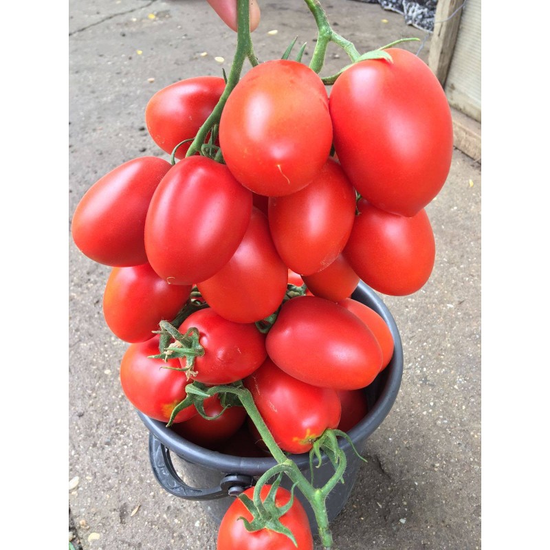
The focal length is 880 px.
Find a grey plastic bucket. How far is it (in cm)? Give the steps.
Location: (245, 471)
Edges: (168, 492), (399, 385)
Apparent span = √((399 − 168)² + (492 − 385)²) = 255 px
Real span ≈ 21.3 cm
Distance from the camera = focal length × real span / apparent span = 880 × 21.3 / 255 = 73.5 cm
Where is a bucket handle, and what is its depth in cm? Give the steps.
Location: (185, 489)
Edges: (150, 463), (238, 493)
Apparent span = √((238 − 150)² + (493 − 463)²) = 93 px
Real span ≈ 7.9 cm
Distance from the camera = focal length × real span / apparent span = 880 × 7.9 / 93 = 74.8 cm
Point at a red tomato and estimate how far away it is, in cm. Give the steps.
Location: (393, 130)
Edges: (379, 59), (408, 214)
Apparent span = √((408 − 379)² + (214 − 59)²) = 158 px
Real span ≈ 10.0 cm
Distance from the camera = focal length × real span / apparent span = 880 × 10.0 / 158 = 55.7 cm
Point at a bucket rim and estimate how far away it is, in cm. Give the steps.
Location: (302, 458)
Edges: (186, 460), (401, 361)
Apparent span = √((401 − 186)² + (460 − 361)²) = 237 px
Real span ≈ 19.1 cm
Distance from the camera = focal length × real span / apparent span = 880 × 19.1 / 237 = 70.9 cm
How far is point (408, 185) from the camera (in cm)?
56.2
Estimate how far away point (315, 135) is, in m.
0.546
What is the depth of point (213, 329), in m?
0.669
